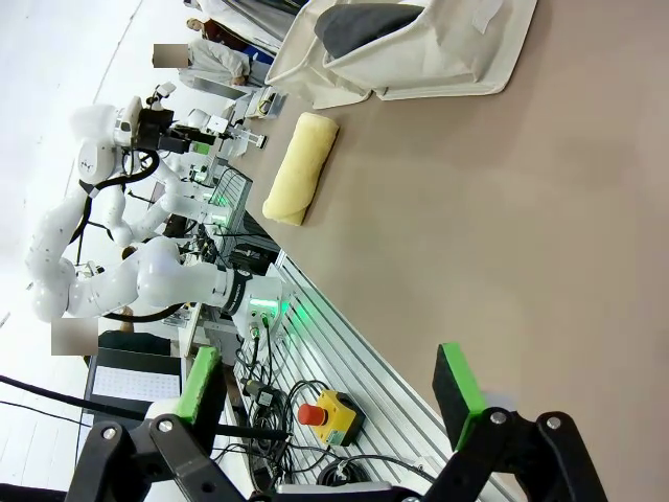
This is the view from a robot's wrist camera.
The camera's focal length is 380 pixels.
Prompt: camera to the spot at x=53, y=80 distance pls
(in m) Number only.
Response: 3.567

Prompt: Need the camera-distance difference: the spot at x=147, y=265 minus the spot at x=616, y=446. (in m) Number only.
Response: 0.651

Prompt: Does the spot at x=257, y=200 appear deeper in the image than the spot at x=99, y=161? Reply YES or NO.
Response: YES

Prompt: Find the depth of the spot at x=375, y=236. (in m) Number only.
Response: 0.499

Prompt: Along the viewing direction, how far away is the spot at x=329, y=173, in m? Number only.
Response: 0.675

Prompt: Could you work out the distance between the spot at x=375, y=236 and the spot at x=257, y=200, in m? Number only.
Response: 0.619

